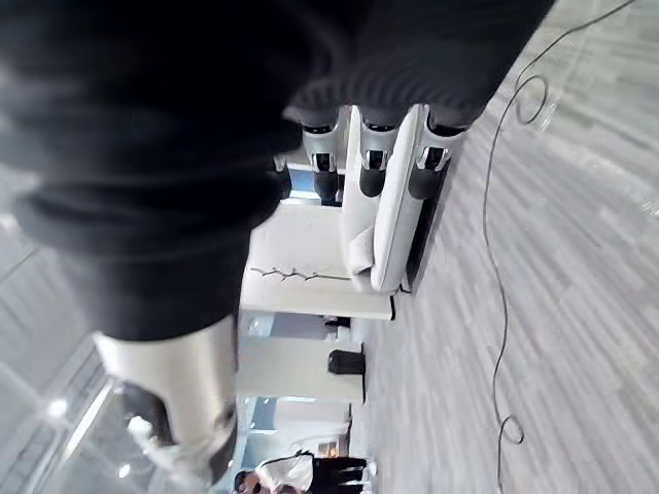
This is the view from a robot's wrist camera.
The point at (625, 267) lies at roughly 13.1 cm from the camera.
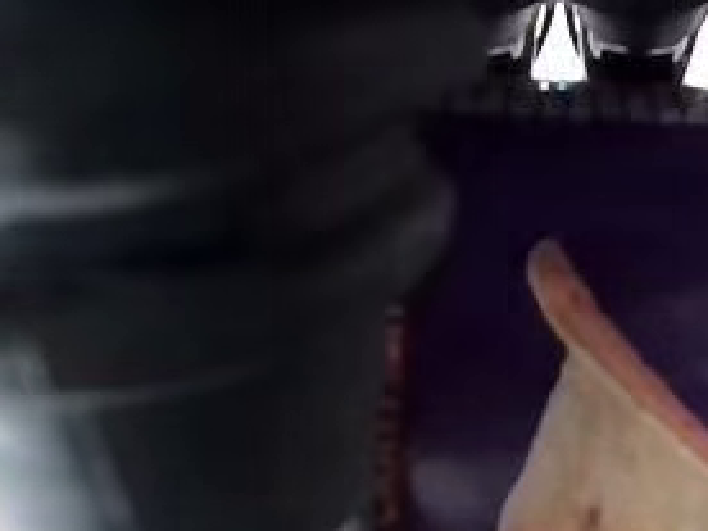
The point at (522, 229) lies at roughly 8.1 cm from the camera.
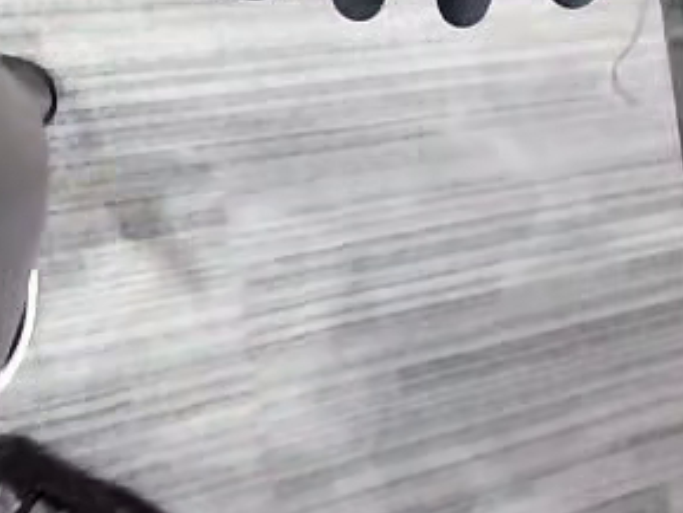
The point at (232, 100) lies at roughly 59.1 cm from the camera.
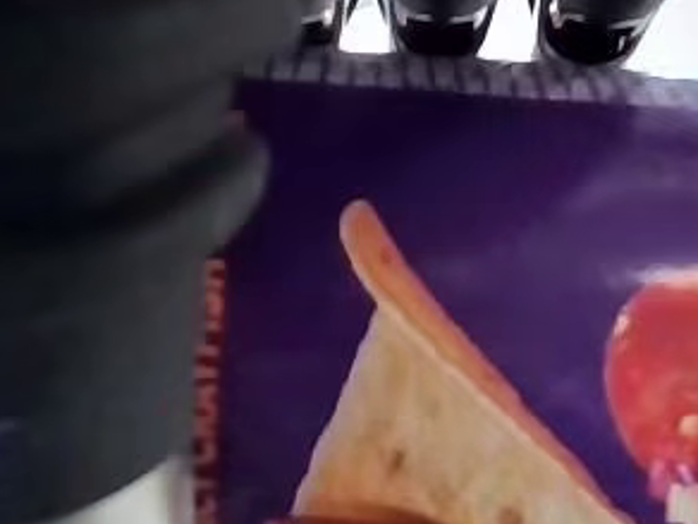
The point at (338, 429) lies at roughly 8.3 cm from the camera.
